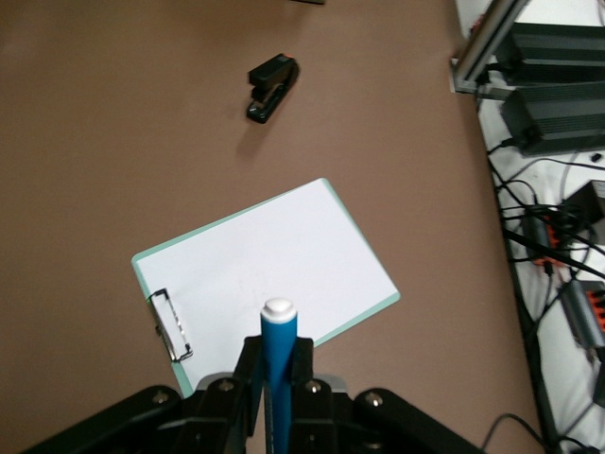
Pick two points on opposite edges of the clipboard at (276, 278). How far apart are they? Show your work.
Actual size ~ 30.7 cm
Edge pixels: (157, 328), (366, 242)
Size in the image = sqrt((366 - 157)**2 + (328 - 242)**2) = 226 px
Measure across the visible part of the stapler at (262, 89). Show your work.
Actual size ~ 11.6 cm
Edge pixels: (247, 111), (287, 55)
Size in the image = sqrt((287 - 247)**2 + (111 - 55)**2) = 69 px
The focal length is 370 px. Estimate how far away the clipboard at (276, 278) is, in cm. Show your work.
Distance = focal length * actual size / size in the image = 370 * 30.7 / 226 = 50.3 cm
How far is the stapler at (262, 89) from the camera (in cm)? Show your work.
Distance = focal length * actual size / size in the image = 370 * 11.6 / 69 = 62.2 cm
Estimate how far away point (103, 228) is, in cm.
50.9
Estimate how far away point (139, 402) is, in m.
0.108
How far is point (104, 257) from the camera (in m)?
0.491
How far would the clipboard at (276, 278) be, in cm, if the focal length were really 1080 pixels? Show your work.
Distance = focal length * actual size / size in the image = 1080 * 30.7 / 226 = 146.7 cm
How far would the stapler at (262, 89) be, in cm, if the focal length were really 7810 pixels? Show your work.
Distance = focal length * actual size / size in the image = 7810 * 11.6 / 69 = 1313.0 cm
